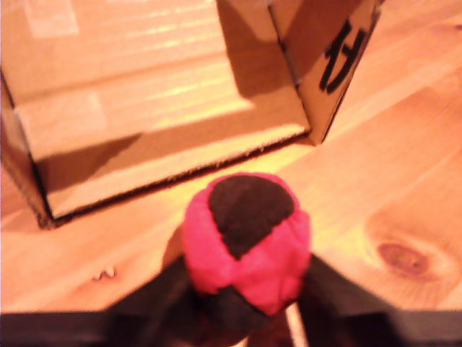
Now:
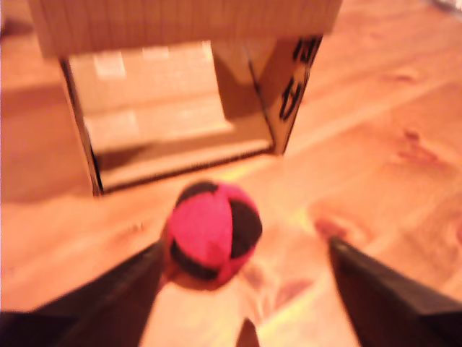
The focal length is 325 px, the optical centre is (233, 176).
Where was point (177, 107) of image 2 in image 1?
[164, 80]
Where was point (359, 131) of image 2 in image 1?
[420, 101]
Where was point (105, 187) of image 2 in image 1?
[57, 216]
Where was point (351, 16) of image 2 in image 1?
out of view
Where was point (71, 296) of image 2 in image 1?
on the gripper
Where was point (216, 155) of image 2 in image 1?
[228, 151]
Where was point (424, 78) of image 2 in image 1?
out of view
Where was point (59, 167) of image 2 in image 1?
out of view
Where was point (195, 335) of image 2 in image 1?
out of view
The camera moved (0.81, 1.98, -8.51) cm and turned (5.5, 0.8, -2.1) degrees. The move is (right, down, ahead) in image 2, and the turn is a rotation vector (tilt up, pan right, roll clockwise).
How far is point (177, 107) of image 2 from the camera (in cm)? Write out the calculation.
In image 1: (164, 80)
Lens distortion: small
With the camera's turn undone = (164, 80) rotated by (-5.5, -0.8, 2.1) degrees = (164, 110)
Disparity in x = 164 - 177 = -13 px
Pixels from centre = 164 - 233 = -69 px
Depth = (focal length * move right - pixels from centre * move ahead) / disparity = (325 * 0.81 - (-69) * (-8.51)) / (-13) = (263.25 - 587.19) / (-13) = -323.94 / (-13) = 24.9 cm
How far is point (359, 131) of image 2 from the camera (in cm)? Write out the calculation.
In image 1: (420, 101)
Lens distortion: small
With the camera's turn undone = (420, 101) rotated by (-5.5, -0.8, 2.1) degrees = (413, 140)
Disparity in x = 413 - 359 = 54 px
Pixels from centre = 413 - 233 = 180 px
Depth = (focal length * move right - pixels from centre * move ahead) / disparity = (325 * 0.81 - 180 * (-8.51)) / 54 = (263.25 - (-1531.8)) / 54 = 1795.05 / 54 = 33.2 cm
